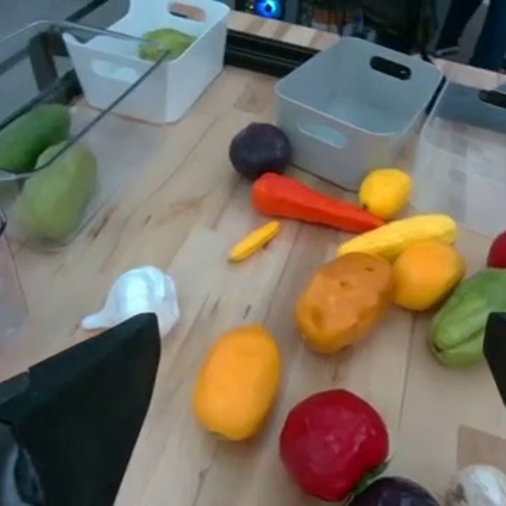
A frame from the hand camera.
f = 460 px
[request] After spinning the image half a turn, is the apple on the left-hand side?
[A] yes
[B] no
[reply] [A]
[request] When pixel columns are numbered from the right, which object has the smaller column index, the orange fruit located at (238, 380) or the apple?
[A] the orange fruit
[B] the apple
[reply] [B]
